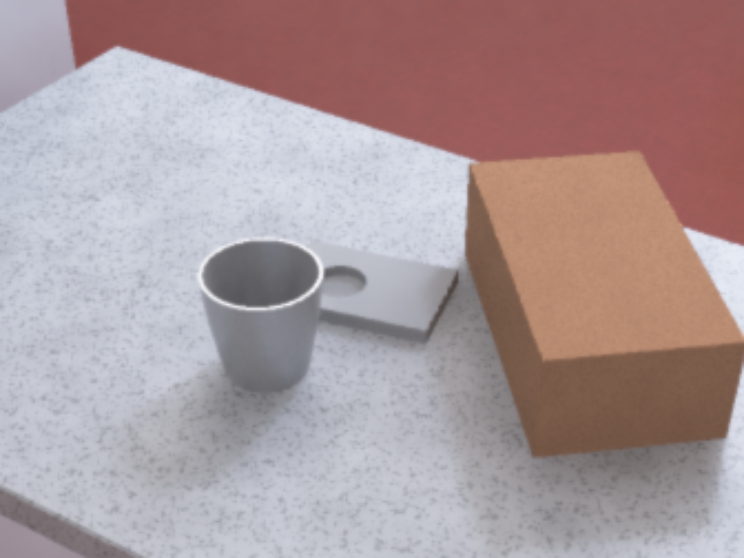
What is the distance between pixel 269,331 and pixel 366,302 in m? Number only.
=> 0.129
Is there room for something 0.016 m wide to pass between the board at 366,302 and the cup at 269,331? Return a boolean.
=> true
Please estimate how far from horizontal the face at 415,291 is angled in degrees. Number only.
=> 0
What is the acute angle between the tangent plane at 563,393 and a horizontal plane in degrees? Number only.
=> 90
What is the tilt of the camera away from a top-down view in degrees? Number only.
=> 54
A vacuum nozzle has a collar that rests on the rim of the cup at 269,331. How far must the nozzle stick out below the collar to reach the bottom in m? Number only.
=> 0.078
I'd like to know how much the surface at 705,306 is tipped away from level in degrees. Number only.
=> 0
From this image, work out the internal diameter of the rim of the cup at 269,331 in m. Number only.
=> 0.080
